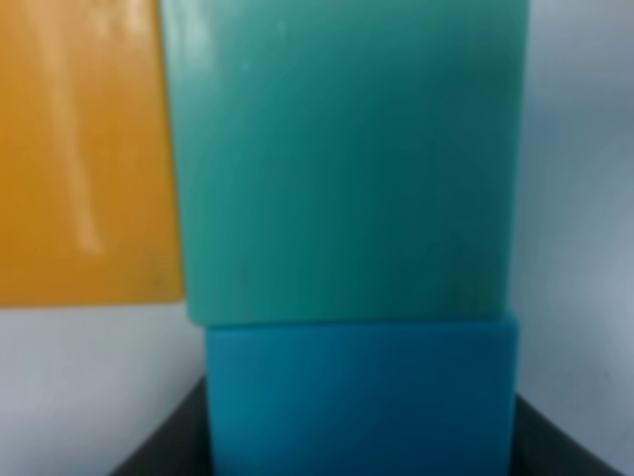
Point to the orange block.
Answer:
(84, 149)

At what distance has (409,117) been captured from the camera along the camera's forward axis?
0.08 meters

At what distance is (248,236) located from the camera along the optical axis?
84 mm

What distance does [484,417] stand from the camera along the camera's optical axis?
3.61 inches

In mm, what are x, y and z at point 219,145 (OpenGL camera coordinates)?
(-13, 13, -81)

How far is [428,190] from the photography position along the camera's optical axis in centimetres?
8.2

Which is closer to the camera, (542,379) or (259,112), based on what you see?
(259,112)

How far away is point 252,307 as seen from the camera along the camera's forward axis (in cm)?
8.7

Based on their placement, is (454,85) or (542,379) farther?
(542,379)

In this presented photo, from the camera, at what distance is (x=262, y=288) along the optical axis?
8.6cm

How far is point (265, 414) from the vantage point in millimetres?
90

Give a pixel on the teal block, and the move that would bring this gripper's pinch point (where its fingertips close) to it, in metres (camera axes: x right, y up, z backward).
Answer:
(347, 160), offset (0.001, 0.040, 0.039)

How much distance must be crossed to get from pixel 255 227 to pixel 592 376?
3.10 inches

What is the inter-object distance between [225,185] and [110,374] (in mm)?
52

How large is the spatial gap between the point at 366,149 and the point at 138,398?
0.189 ft

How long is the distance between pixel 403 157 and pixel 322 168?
11 mm

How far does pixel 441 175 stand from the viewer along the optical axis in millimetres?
82

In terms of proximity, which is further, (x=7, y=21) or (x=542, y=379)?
(x=542, y=379)

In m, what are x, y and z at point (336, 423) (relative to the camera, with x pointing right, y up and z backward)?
(0.003, -0.028, -0.091)

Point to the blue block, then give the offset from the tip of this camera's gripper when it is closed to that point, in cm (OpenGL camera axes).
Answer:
(362, 398), offset (0.4, 0.6, 3.0)
